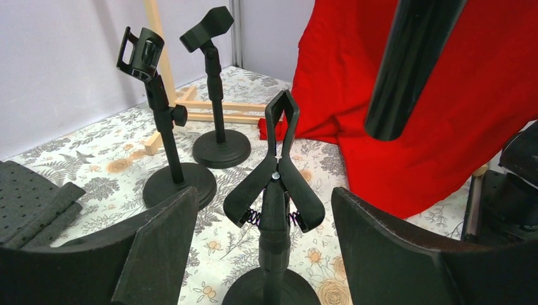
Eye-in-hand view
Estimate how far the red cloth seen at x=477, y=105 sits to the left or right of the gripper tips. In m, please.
right: 0.310
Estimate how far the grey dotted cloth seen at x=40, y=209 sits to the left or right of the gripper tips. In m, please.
left: 0.305
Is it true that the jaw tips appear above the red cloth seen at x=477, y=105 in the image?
no
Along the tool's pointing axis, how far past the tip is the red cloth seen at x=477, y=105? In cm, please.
23.4
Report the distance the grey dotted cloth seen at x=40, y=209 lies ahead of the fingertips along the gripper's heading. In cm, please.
9.4
